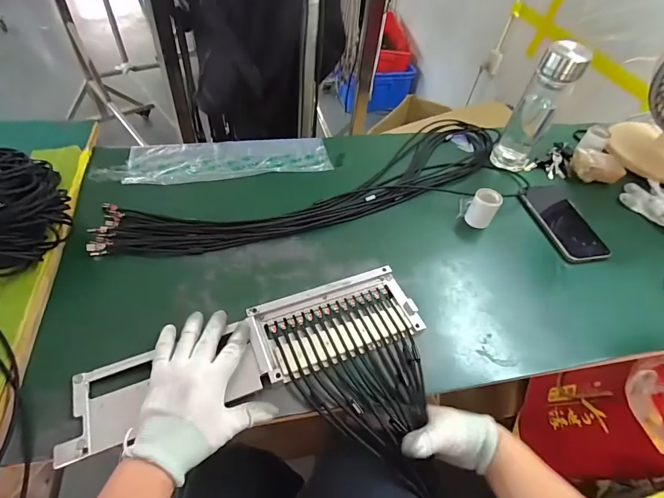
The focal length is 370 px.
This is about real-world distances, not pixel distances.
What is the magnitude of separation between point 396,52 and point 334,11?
158.3 centimetres

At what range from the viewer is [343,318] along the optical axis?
0.471 meters

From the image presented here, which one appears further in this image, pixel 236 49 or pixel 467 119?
pixel 467 119

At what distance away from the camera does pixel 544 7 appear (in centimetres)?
142.4

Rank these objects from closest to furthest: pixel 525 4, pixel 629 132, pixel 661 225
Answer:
pixel 661 225, pixel 629 132, pixel 525 4

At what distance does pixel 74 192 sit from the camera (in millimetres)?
544

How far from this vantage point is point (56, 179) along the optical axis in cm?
55.4

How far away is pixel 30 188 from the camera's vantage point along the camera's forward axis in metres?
0.453

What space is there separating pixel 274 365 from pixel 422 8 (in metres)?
2.279

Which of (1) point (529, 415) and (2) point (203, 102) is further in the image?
(2) point (203, 102)

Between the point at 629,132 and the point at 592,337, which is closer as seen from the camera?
the point at 592,337

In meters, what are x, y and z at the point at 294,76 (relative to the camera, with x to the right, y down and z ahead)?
(-0.083, -0.370, 0.808)

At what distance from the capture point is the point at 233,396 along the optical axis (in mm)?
385

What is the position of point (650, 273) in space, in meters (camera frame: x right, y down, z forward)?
(0.462, 0.037, 0.572)

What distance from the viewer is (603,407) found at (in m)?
0.621

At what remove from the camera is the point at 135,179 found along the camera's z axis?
1.950ft

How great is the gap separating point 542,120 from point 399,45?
1.789 m

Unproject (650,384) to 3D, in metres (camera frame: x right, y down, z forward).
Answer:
(0.468, 0.201, 0.576)

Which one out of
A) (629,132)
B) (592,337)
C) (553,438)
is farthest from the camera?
(629,132)

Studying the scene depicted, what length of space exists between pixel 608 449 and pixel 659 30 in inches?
43.85

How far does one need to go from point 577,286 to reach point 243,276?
0.471 meters

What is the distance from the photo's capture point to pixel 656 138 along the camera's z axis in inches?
30.92

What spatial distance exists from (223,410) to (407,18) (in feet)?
8.163
